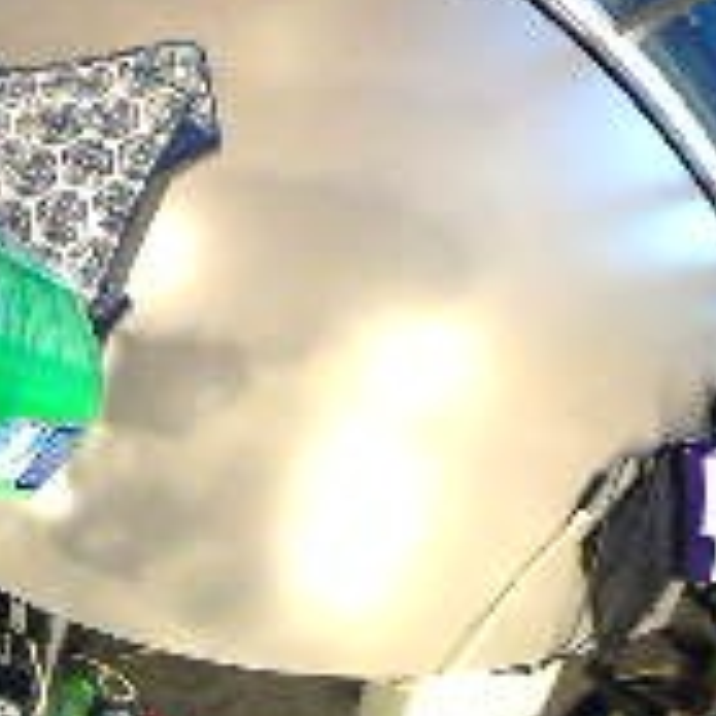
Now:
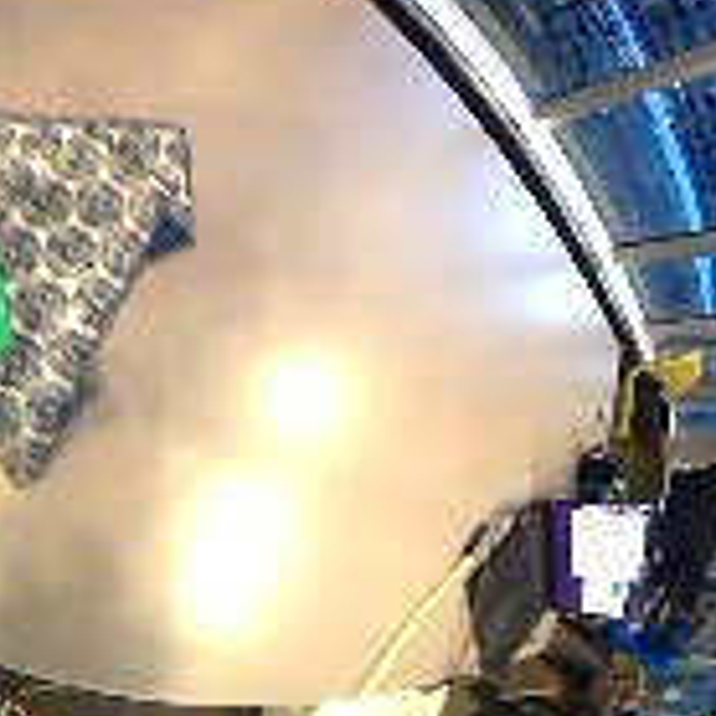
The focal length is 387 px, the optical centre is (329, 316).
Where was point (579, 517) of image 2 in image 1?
[713, 464]
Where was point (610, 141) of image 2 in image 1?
[700, 53]
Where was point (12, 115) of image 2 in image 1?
[36, 67]
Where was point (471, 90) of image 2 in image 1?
[545, 6]
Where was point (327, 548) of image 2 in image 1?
[406, 489]
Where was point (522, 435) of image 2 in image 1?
[646, 365]
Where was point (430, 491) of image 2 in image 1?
[535, 427]
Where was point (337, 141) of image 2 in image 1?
[376, 35]
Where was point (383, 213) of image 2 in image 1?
[443, 104]
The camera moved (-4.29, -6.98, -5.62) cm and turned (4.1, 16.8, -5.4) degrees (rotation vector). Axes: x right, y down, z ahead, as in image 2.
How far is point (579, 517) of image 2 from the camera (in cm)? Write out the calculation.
Match in image 1: (713, 464)
Lens distortion: too large to triangulate
Depth ≈ 63.0 cm
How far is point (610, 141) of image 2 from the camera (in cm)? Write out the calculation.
Match in image 1: (700, 53)
Lens distortion: too large to triangulate
Depth ≈ 217.2 cm
